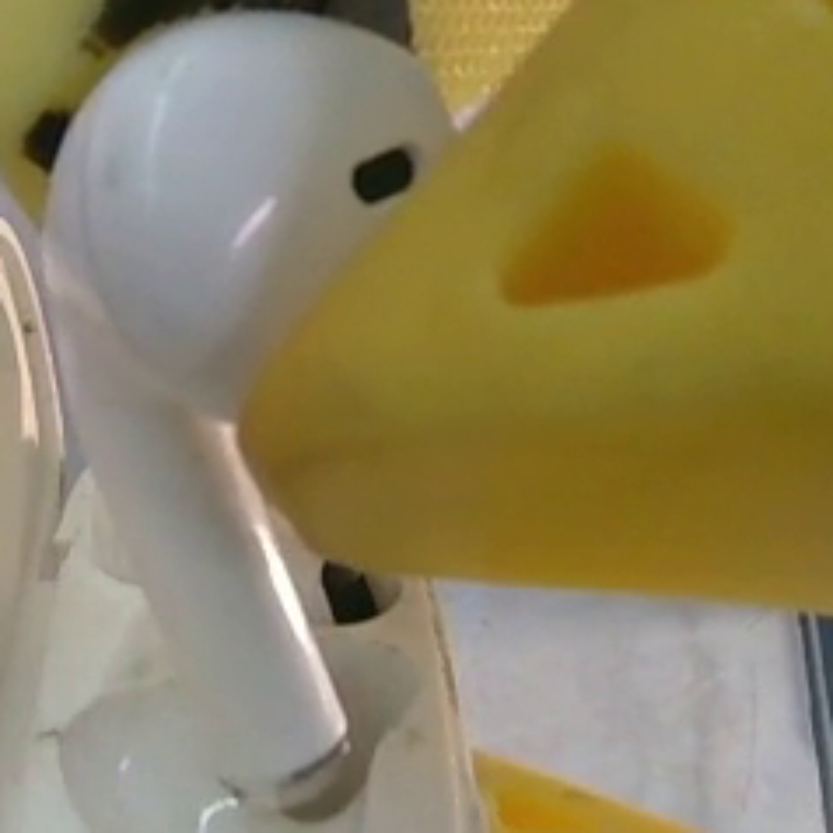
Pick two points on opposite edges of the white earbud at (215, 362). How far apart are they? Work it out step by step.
Actual span ≈ 2.6 cm
Edge pixels: (168, 646), (274, 15)
Span in the image = √((274 − 168)² + (646 − 15)²) = 640 px
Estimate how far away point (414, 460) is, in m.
0.043
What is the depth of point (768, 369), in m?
0.038
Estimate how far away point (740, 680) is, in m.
0.364
